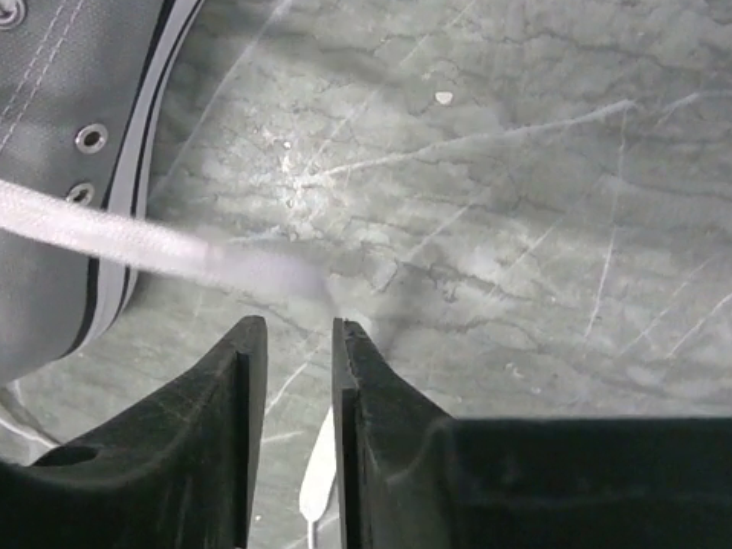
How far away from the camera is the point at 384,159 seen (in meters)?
0.190

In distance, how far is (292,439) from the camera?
0.247 m

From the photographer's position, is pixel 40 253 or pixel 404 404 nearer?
pixel 404 404

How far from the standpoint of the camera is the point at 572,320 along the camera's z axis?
199mm

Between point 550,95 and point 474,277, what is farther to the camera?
point 474,277

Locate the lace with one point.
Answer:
(123,239)

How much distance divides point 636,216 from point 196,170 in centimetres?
12.9

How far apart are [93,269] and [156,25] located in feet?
0.255

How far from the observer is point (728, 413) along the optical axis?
0.201m

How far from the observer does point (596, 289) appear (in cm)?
19.2

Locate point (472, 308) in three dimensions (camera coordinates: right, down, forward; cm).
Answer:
(3.2, 1.0, 20.5)

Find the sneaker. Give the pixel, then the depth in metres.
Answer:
[48,72], 0.144 metres

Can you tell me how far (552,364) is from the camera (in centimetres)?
20.7

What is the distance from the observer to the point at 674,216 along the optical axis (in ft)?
0.584

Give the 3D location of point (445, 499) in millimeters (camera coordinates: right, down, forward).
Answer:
(5, 14, 43)

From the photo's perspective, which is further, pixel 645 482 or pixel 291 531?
pixel 291 531

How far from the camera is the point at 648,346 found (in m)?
0.197

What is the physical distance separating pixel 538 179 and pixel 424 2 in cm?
5.6

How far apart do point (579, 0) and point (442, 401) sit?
12.7cm
